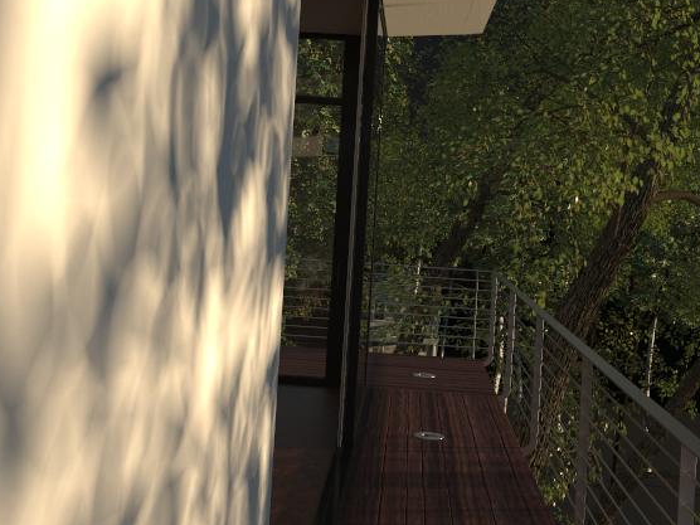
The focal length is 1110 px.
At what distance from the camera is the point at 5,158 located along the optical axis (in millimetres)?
245

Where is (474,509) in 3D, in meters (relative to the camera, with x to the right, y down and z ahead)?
(0.54, 1.08, 5.00)

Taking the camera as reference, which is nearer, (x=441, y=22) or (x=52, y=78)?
(x=52, y=78)

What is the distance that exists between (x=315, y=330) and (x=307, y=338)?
8 centimetres

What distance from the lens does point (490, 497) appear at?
17.1 ft

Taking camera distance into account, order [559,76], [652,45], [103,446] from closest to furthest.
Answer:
[103,446] → [559,76] → [652,45]

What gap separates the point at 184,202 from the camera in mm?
444

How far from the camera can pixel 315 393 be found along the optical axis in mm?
7630

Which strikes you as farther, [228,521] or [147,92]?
[228,521]

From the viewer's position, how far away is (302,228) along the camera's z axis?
25.8 feet

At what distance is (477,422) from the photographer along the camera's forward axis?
6.94m

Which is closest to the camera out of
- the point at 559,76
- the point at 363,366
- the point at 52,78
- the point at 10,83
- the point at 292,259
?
the point at 10,83

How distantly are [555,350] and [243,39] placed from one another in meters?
10.3

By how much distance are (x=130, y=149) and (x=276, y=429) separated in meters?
6.14

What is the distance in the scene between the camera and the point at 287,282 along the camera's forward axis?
25.9ft

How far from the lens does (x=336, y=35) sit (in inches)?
306

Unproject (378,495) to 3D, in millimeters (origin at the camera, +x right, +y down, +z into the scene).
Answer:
(126, 1046, 5127)

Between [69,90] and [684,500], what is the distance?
292cm

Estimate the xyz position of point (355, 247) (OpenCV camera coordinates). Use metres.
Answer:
(0.03, -0.08, 6.03)

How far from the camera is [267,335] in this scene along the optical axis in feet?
2.47

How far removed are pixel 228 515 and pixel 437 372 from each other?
827 cm

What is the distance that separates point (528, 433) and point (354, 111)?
4.03m

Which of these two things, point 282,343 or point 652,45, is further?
point 652,45
